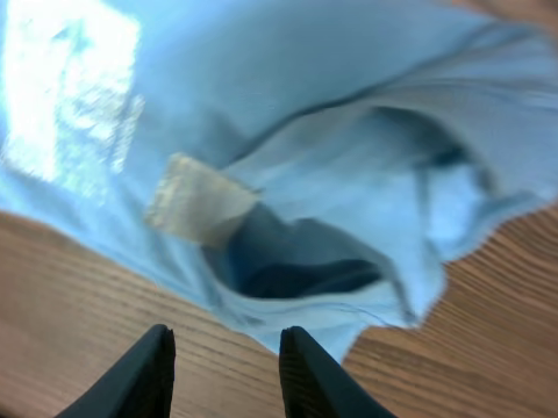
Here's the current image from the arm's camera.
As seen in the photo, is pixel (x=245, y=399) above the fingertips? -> No.
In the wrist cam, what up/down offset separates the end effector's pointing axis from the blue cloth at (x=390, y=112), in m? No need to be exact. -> Go 0.04 m up.
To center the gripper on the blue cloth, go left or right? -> My answer: right.
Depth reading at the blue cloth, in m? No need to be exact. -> Roughly 0.16 m from the viewpoint.
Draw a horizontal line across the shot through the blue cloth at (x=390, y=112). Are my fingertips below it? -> Yes.
